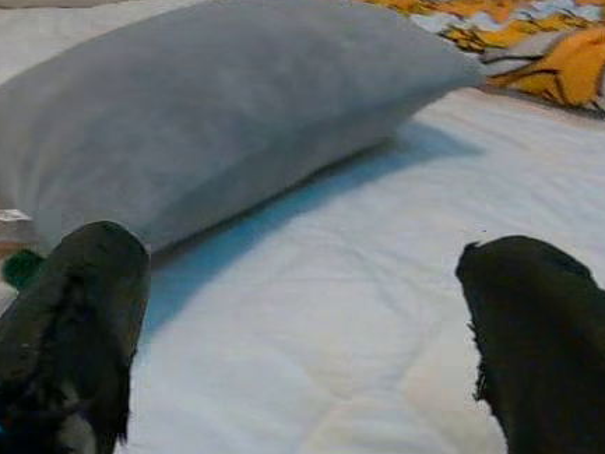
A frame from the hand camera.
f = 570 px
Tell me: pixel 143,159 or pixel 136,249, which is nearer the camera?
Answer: Of pixel 143,159 and pixel 136,249, the lower depth value goes to pixel 136,249.
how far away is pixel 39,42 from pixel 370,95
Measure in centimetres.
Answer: Pixel 370,95 and pixel 39,42 are 65.7 cm apart.
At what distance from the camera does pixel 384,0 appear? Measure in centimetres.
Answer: The range from the camera to pixel 384,0 is 100.9 cm.
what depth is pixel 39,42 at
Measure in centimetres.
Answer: The camera sees pixel 39,42 at a depth of 86.0 cm.
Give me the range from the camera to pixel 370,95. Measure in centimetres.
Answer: Seen from the camera, pixel 370,95 lies at a depth of 44.1 cm.
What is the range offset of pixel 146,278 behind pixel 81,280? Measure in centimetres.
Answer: How much farther pixel 146,278 is than pixel 81,280 from the camera: 2.3 cm.
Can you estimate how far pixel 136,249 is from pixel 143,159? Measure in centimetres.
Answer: Going straight from pixel 143,159 to pixel 136,249 covers 23.6 cm.
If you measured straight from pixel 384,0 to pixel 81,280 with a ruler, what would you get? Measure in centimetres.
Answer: The 3D distance between pixel 384,0 and pixel 81,280 comes to 103.3 cm.
